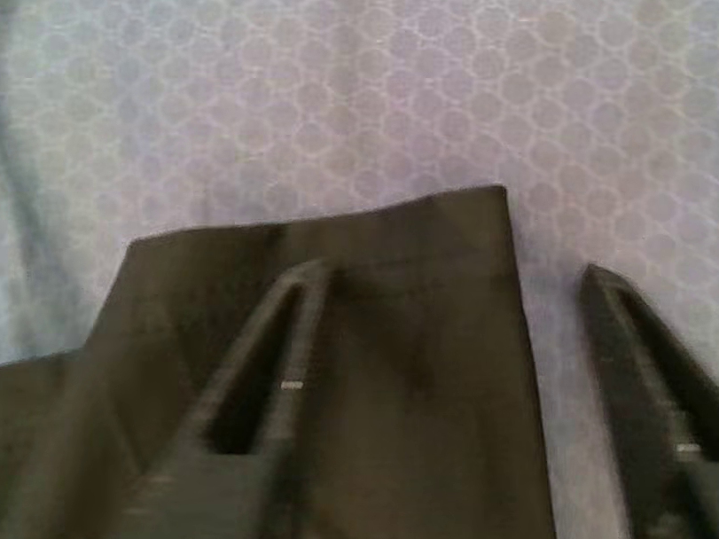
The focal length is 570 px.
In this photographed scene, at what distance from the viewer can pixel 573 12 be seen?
0.12 metres

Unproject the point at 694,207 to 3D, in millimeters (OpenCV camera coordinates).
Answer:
(71, -13, 116)

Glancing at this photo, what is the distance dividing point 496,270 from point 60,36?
0.13 metres

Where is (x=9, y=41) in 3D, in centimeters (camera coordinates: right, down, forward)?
(-9.1, -6.0, 15.9)

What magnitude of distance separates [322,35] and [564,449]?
0.11 metres

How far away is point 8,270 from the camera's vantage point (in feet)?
0.51

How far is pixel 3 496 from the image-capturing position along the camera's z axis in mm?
114

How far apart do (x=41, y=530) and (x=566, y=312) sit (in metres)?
0.11

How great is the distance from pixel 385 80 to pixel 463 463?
8.6 centimetres

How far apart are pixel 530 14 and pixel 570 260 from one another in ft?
0.18

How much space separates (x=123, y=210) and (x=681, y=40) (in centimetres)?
13.6

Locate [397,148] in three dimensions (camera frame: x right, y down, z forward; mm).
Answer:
(9, -28, 132)

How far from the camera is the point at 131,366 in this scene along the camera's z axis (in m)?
0.11

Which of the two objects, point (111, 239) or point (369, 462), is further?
point (111, 239)

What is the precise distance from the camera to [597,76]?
12.2cm

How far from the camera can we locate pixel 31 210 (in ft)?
0.51

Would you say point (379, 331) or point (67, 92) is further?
point (67, 92)

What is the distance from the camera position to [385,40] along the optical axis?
0.439ft

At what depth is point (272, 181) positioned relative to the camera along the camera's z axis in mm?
139

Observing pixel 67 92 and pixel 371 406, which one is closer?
pixel 371 406

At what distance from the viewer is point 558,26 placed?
0.409 ft
